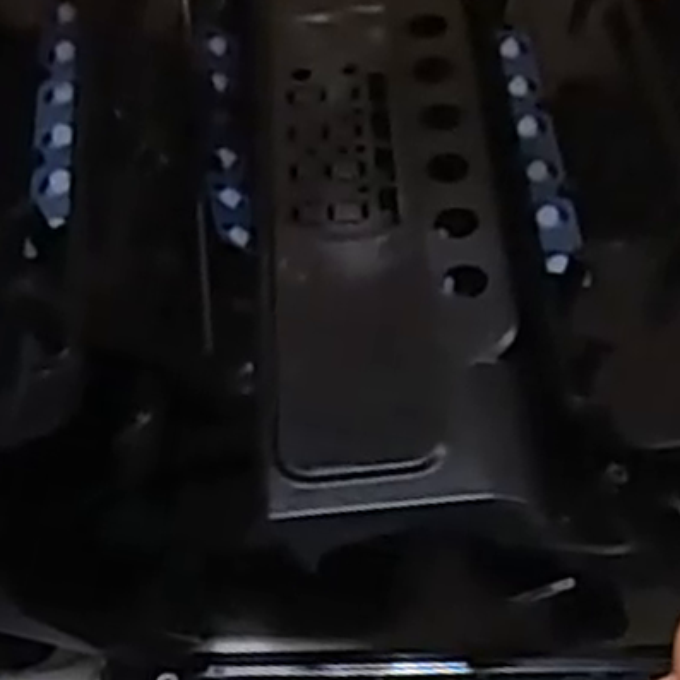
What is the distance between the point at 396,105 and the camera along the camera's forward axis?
0.375 metres

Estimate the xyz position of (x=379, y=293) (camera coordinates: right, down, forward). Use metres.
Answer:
(0.010, -0.012, 0.328)

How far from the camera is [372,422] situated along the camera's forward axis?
0.302m

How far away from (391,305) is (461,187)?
0.046 m

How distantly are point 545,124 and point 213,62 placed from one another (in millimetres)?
120

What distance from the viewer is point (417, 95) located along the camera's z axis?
0.378 m

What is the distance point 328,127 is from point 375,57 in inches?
1.32

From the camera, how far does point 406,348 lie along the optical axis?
31.7cm

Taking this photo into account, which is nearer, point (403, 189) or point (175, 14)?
point (403, 189)

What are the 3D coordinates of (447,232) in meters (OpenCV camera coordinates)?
(0.029, -0.028, 0.339)

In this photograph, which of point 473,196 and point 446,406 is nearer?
point 446,406

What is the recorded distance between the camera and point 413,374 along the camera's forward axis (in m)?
0.311

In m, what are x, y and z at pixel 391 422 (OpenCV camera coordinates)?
(0.012, 0.020, 0.302)

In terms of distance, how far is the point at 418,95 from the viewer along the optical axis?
378 mm

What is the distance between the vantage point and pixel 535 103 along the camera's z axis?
422 millimetres

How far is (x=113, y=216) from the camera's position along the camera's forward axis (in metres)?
0.368

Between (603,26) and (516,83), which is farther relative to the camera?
(603,26)

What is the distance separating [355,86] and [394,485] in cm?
14.2

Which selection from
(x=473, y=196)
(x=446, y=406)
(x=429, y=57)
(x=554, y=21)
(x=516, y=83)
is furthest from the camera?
(x=554, y=21)

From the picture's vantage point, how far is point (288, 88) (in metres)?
0.384

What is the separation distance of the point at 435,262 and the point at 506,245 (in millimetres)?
19

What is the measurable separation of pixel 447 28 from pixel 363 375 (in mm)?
138

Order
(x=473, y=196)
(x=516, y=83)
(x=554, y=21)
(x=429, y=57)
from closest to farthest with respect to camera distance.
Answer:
(x=473, y=196)
(x=429, y=57)
(x=516, y=83)
(x=554, y=21)
